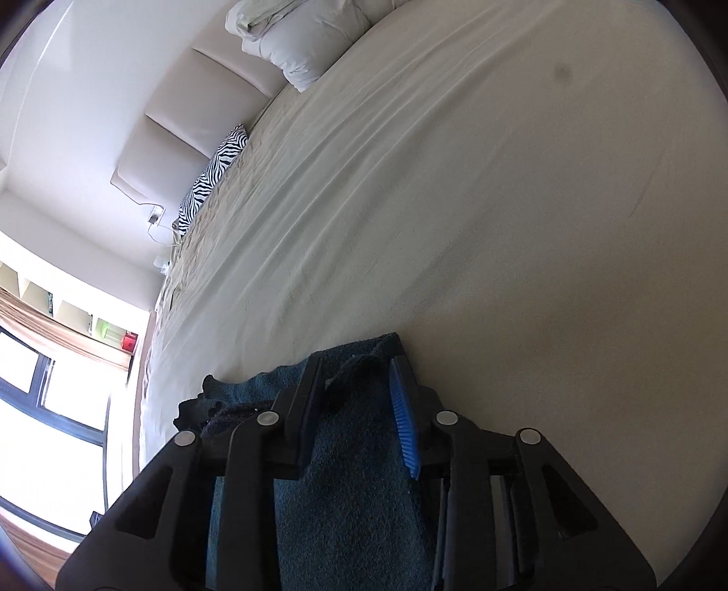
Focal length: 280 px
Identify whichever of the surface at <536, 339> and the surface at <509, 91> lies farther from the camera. the surface at <509, 91>
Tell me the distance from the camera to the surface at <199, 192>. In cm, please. 114.6 cm
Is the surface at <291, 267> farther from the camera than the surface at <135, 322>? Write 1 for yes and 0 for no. 0
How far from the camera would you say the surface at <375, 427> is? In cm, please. 12.5 cm
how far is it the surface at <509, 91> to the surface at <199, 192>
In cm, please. 137.2 cm
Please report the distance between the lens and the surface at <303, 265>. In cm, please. 24.2 cm
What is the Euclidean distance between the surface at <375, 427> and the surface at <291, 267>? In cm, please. 17.6 cm
